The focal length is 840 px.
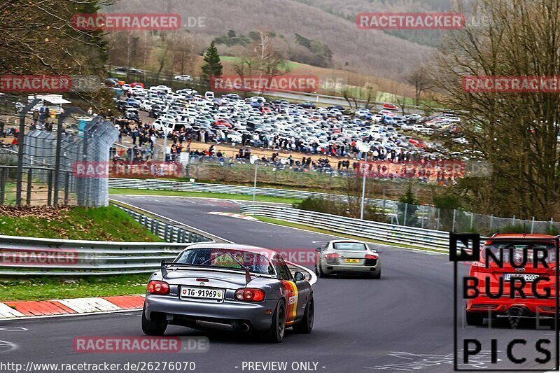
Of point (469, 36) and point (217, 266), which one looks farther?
point (469, 36)

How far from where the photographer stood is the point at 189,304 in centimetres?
957

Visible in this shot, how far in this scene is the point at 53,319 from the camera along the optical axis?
37.4ft

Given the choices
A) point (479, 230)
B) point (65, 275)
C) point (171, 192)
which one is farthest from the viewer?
point (171, 192)

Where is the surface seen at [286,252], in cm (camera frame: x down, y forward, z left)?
(264, 3334, -26)

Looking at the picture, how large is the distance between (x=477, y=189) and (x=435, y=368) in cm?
3401

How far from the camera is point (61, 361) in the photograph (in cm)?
780

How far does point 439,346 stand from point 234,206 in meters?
54.2

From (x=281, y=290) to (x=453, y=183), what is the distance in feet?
117

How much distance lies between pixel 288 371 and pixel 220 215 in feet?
149

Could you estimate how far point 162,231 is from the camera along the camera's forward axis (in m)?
31.4

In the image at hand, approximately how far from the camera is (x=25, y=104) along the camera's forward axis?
17781mm

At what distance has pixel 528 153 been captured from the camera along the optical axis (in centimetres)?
4003

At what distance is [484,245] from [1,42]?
11.9 metres

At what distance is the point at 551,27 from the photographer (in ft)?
127

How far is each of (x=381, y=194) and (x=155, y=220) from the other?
94.1 ft

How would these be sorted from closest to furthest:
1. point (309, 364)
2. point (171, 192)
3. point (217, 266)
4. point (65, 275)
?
point (309, 364) → point (217, 266) → point (65, 275) → point (171, 192)

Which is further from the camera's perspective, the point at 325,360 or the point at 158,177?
the point at 158,177

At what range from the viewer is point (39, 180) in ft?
63.5

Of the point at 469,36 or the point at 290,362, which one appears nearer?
the point at 290,362

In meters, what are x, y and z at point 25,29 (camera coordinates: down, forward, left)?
(-3.56, 18.97, 5.76)

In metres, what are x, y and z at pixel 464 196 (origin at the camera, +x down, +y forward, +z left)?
(0.54, 42.78, -9.41)

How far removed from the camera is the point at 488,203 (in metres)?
41.2
